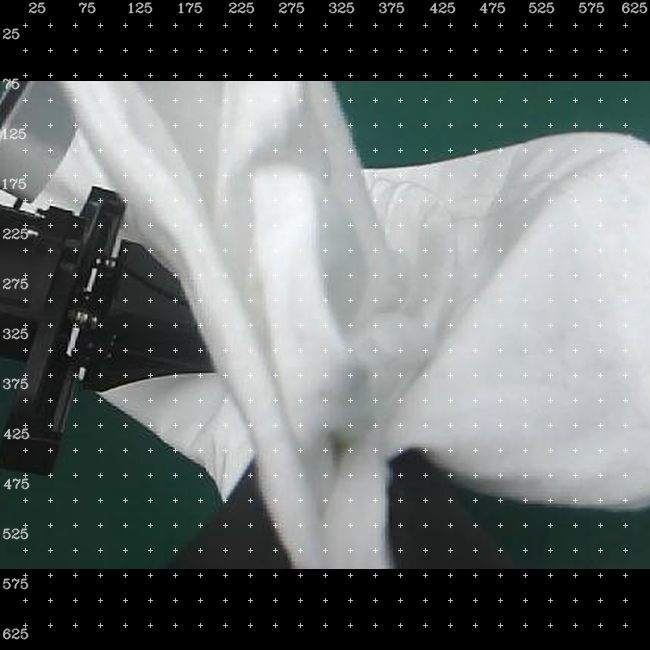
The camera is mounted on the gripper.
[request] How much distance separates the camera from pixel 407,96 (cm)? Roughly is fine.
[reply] roughly 33 cm
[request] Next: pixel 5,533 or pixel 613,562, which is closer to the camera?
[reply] pixel 613,562
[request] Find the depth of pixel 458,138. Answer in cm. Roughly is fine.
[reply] roughly 31 cm
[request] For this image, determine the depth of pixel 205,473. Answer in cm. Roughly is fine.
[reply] roughly 37 cm
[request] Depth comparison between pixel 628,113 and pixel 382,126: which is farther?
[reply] pixel 382,126
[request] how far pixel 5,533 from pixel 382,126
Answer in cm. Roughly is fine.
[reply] roughly 34 cm
